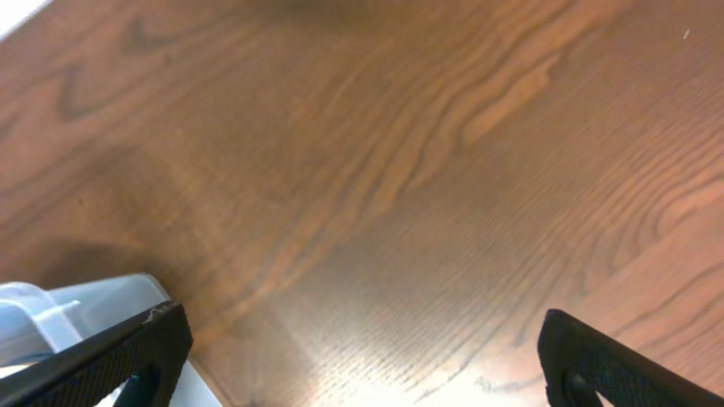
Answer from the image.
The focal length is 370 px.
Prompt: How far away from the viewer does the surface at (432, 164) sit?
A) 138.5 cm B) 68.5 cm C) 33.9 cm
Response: C)

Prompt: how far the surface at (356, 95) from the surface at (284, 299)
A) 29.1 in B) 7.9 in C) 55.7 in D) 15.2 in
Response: B)

